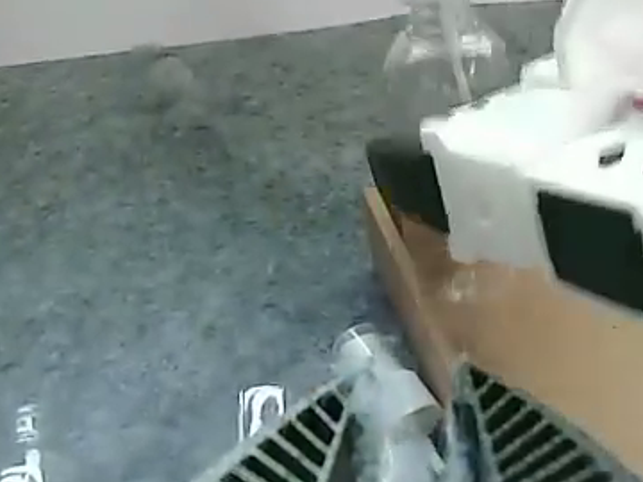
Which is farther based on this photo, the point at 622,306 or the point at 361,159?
the point at 361,159

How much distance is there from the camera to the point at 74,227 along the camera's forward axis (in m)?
0.35

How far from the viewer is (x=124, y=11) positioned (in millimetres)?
435

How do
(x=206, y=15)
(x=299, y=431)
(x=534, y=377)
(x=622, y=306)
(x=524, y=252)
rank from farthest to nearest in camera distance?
(x=206, y=15) → (x=534, y=377) → (x=524, y=252) → (x=622, y=306) → (x=299, y=431)

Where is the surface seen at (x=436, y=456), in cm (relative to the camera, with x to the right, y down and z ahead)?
(3.7, 6.9, 25.3)

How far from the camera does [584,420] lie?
0.847ft

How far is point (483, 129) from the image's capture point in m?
0.21

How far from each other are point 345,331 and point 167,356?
0.211 ft

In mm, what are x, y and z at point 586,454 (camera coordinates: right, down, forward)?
(35, 28, 102)

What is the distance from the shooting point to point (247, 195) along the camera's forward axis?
35.7cm

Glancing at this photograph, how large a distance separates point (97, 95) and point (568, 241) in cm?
29.8

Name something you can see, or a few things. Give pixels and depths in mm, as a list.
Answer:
- grey carpet (118,238): 344 mm

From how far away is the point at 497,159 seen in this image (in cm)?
19.7

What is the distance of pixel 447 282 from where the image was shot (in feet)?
1.00

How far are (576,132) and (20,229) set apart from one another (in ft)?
0.80

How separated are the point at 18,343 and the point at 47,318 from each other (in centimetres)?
1.3

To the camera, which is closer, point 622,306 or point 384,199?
point 622,306

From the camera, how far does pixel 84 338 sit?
1.008 feet
